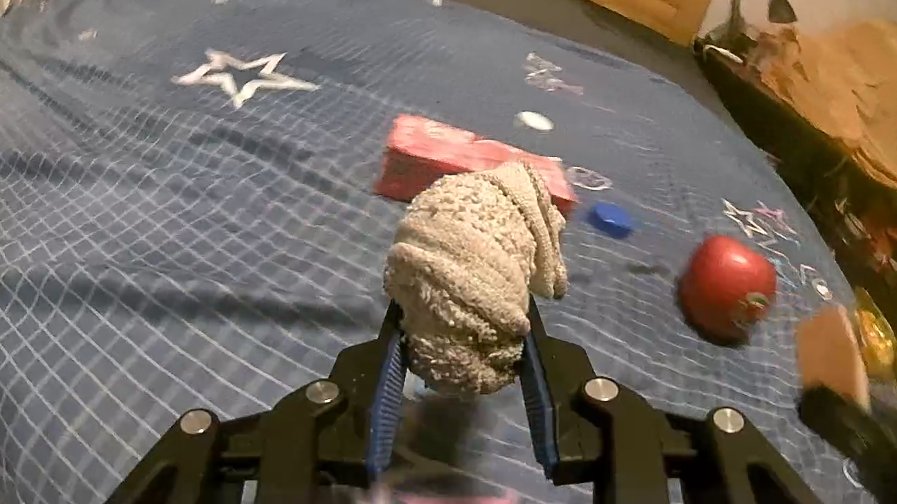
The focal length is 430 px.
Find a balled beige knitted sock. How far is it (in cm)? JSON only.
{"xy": [476, 244], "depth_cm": 9.6}
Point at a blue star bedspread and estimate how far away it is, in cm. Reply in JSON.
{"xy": [145, 225], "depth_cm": 19.5}
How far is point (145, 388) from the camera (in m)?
0.13
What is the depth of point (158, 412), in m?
0.12
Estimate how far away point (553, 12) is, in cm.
115.9
